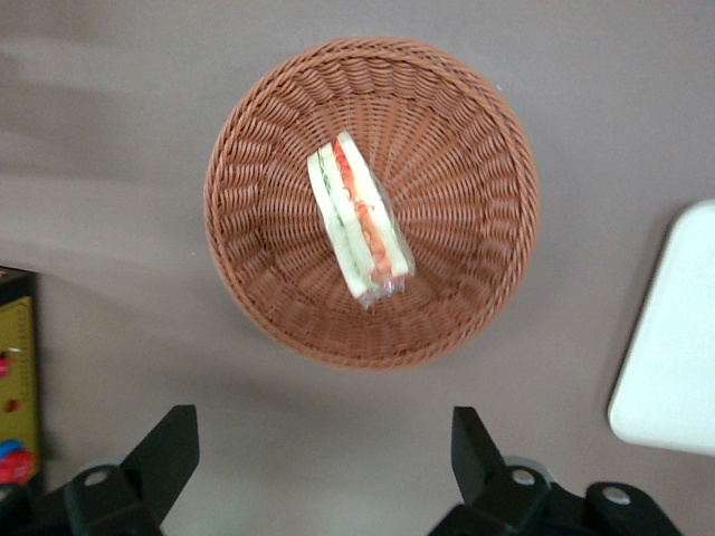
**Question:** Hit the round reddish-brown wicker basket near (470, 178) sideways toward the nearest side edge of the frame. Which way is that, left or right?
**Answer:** Right

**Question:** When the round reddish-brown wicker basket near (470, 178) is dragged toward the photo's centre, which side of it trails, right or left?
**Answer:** Right

